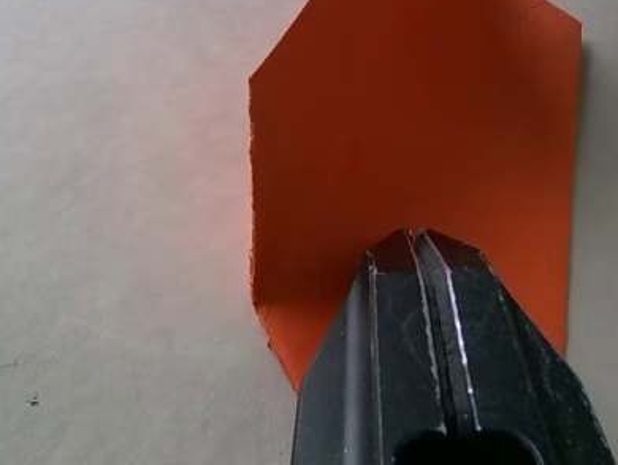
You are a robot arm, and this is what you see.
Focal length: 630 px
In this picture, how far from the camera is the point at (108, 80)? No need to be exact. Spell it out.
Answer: Thirteen centimetres.
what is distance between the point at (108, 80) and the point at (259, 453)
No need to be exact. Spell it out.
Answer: Eight centimetres.
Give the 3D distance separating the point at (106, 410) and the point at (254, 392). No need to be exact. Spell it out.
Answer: Two centimetres.
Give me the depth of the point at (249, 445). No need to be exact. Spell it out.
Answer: Nine centimetres.
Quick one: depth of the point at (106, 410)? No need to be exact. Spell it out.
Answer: Nine centimetres.
